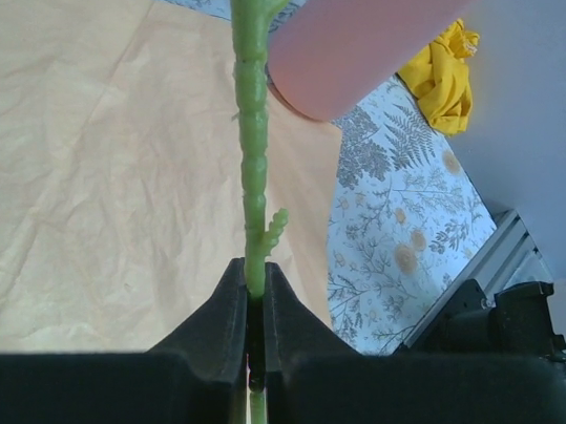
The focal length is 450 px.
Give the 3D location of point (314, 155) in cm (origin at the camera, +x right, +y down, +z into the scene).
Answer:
(3.4, -6.2, 50.6)

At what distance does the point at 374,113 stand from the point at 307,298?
302 mm

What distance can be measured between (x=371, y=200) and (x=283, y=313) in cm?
45.8

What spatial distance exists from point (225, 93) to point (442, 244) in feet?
1.148

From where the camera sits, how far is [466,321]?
1.621 ft

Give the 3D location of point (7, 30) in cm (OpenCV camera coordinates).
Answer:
(-21.7, -14.3, 34.5)

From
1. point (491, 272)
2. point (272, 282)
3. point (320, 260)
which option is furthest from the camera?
point (491, 272)

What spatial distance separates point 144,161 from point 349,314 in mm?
249

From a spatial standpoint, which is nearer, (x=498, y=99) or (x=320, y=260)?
(x=320, y=260)

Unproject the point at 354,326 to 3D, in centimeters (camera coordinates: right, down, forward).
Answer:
(7.1, 11.6, 45.7)

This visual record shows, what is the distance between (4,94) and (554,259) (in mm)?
789

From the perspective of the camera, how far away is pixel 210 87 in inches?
16.53

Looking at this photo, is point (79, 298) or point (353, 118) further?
point (353, 118)

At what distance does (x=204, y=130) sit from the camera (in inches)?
15.78

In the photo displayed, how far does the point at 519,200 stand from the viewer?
2.437 feet

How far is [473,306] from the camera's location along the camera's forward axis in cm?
57.4

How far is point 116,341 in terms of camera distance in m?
0.315

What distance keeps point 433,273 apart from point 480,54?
0.360 m

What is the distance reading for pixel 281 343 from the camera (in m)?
0.081

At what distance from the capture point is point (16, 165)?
31.5cm

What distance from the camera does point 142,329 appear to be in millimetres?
329

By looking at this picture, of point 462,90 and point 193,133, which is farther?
point 462,90

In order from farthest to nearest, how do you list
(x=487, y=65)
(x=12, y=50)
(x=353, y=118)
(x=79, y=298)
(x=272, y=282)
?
(x=487, y=65) → (x=353, y=118) → (x=12, y=50) → (x=79, y=298) → (x=272, y=282)
